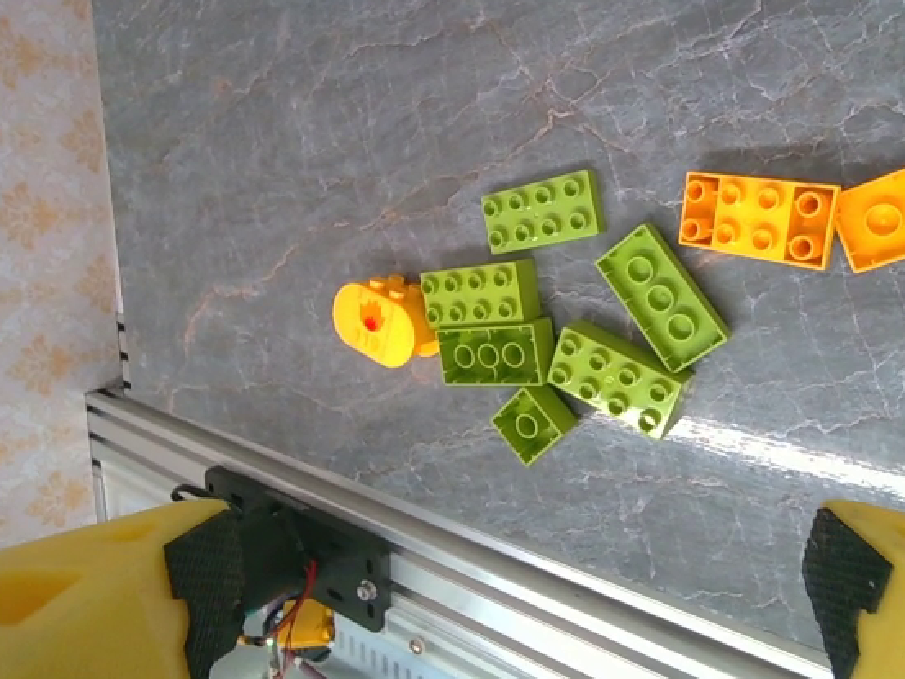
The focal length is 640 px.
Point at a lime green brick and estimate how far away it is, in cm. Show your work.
Position in the image: (598, 367)
Opposite edges: (556, 349), (673, 405)
Apparent size = √((673 − 556)² + (405 − 349)²) = 130 px
Actual size ≈ 6.1 cm
Depth = focal length × actual size ÷ apparent size = 640 × 6.1 ÷ 130 = 30.0 cm
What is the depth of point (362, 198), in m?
0.397
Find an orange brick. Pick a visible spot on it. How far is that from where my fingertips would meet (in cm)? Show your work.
Where the fingertips would meet: pixel (521, 528), depth ≈ 9.3 cm
Orange brick: pixel (884, 218), depth ≈ 24.0 cm
Forward = object depth − fingertip depth = 24.0 − 9.3 = 14.7 cm
Right of the fingertips ≈ 13.8 cm
Down from the fingertips ≈ -6.1 cm
Distance = √(forward² + right² + down²) = √(14.7² + 13.8² + (-6.1)²) = 21.1 cm
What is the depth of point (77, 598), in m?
0.063
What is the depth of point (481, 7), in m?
0.332
